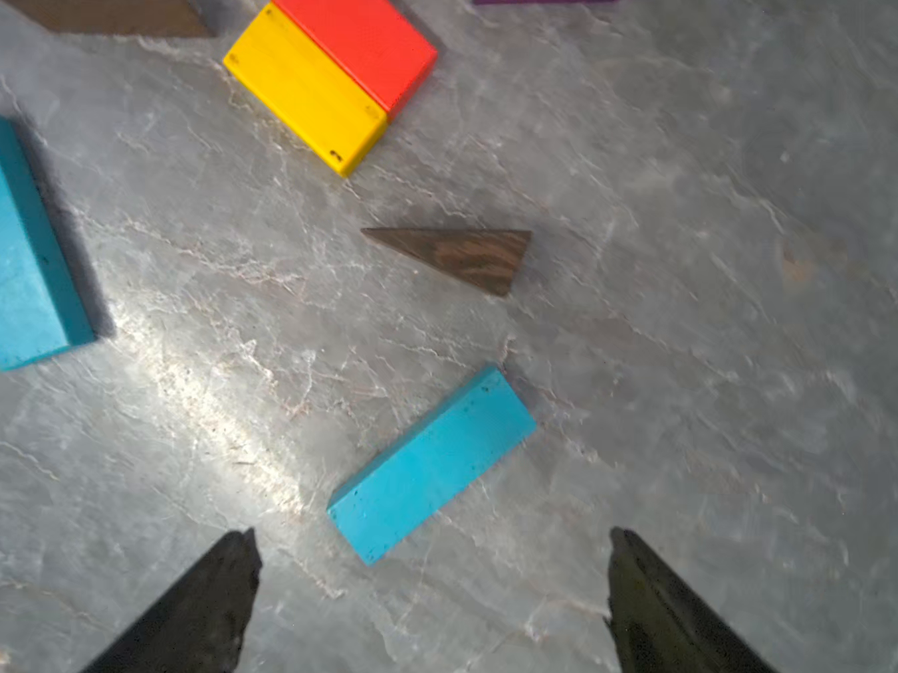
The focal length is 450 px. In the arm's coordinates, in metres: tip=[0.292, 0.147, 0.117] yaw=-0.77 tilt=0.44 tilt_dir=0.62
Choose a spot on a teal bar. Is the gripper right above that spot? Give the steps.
Teal bar: pixel (454, 444)
Going straight down, the gripper lands at: (404, 429)
Offset right in the picture ~ 0.020 m
Offset up in the picture ~ -0.004 m
Picture right, in the arm's axes = (cos(yaw), sin(yaw)) = (cos(-0.77), sin(-0.77)) = (0.718, -0.696)
Picture up, in the arm's axes = (-sin(yaw), cos(yaw)) = (0.696, 0.718)
Move = offset right * picture right + offset up * picture up = 0.020 * (0.718, -0.696) + (-0.004) * (0.696, 0.718) = (0.012, -0.017) m
New position = tip + move = (0.292, 0.147) + (0.012, -0.017) = (0.304, 0.130) m
Length of the move = sqrt(0.012**2 + (-0.017)**2) = 0.021 m
Lined up (within 0.02 m)? 0.021 >= 0.02, so no
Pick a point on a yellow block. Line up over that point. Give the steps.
Yellow block: pixel (277, 62)
Going straight down, the gripper lands at: (404, 429)
Offset right in the picture ~ -0.051 m
Offset up in the picture ~ 0.137 m
Picture right, in the arm's axes = (cos(yaw), sin(yaw)) = (cos(-0.77), sin(-0.77)) = (0.718, -0.696)
Picture up, in the arm's axes = (-sin(yaw), cos(yaw)) = (0.696, 0.718)
Move = offset right * picture right + offset up * picture up = -0.051 * (0.718, -0.696) + 0.137 * (0.696, 0.718) = (0.059, 0.134) m
New position = tip + move = (0.292, 0.147) + (0.059, 0.134) = (0.351, 0.281) m
Length of the move = sqrt(0.059**2 + 0.134**2) = 0.146 m
Already lined up (within 0.02 m)? 0.146 >= 0.02, so no
